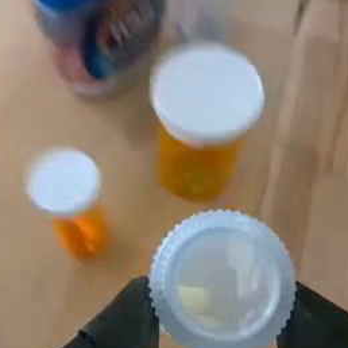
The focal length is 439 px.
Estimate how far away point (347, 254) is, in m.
0.384
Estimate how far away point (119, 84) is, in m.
0.247
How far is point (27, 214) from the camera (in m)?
0.219
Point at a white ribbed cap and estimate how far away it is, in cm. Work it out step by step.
Location: (223, 282)
Edge pixels: (148, 283), (294, 283)
Span in pixels = 294 − 148 = 146 px
True span ≈ 3.1 cm
Distance = focal length × true span / span in pixels = 439 × 3.1 / 146 = 9.3 cm
